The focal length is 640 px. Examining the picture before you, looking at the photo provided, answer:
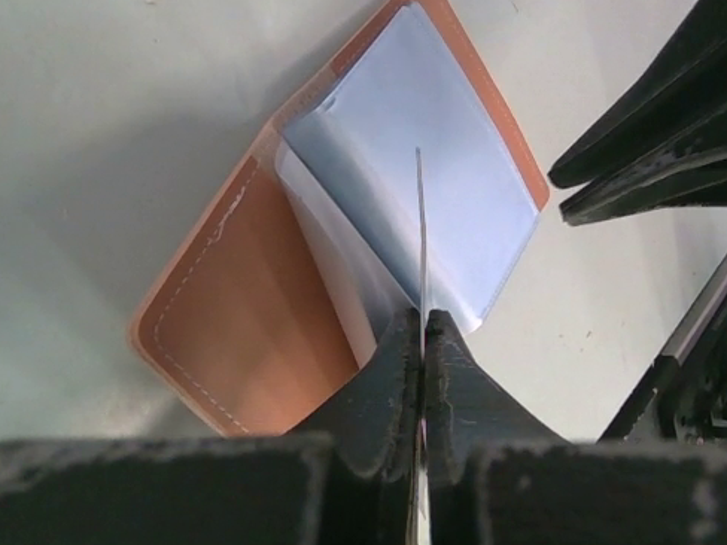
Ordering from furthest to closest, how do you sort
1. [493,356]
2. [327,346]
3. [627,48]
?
[627,48]
[493,356]
[327,346]

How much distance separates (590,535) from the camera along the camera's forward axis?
0.030 meters

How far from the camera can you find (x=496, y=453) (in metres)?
0.033

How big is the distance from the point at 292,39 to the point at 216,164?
1.69 inches

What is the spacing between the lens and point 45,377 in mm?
146

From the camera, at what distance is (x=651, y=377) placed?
13.72 inches

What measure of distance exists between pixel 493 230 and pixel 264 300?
8.9cm

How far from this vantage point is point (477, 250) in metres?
0.219

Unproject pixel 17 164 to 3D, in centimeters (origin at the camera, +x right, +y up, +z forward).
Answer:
(-7.1, 2.3, 13.9)

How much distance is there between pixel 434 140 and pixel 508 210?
45 millimetres

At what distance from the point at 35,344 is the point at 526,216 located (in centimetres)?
16.4

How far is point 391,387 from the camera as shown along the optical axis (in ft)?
0.316

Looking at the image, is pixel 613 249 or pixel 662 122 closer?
pixel 662 122

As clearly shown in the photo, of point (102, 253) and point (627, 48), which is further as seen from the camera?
point (627, 48)

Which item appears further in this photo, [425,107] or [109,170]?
[425,107]

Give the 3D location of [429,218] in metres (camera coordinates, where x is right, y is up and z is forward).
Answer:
(0.022, 0.017, 0.202)

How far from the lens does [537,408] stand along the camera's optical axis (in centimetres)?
27.4

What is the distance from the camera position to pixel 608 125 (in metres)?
0.158

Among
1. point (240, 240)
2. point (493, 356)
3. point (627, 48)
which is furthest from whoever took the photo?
point (627, 48)

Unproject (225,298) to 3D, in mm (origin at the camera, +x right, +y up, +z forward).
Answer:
(-35, -7, 172)

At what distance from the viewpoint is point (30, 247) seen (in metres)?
0.142

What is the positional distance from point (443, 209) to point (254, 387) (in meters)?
0.081

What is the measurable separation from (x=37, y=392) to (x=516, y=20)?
207mm
